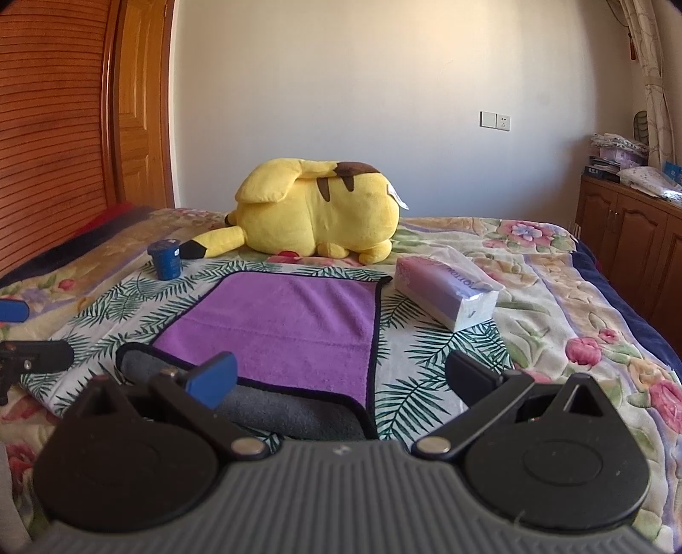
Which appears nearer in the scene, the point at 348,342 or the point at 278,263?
the point at 348,342

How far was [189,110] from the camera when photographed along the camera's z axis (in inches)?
60.25

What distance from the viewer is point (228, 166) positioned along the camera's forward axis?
165.8 centimetres

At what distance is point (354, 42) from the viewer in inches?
49.89

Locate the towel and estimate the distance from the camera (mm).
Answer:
[281,328], 397 mm

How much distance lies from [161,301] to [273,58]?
1.51 meters

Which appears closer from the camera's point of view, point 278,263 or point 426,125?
point 278,263

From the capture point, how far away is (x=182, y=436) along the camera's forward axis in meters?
0.05

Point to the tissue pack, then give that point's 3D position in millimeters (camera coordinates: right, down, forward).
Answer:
[443, 298], at (136, 27, 408)

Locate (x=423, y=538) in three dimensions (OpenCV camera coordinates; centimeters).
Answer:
(1.2, 3.8, 3.4)

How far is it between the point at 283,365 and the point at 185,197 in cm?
182.9

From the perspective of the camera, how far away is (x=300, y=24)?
124.7cm

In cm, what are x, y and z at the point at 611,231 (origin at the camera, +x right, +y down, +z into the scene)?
(125.7, -22.2, 106.5)

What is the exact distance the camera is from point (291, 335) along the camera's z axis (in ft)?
1.26

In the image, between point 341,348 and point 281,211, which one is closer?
point 341,348

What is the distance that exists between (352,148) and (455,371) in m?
1.57

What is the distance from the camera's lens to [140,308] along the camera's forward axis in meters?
0.43

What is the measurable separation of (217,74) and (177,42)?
43.6cm

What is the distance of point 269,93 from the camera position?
4.739 ft
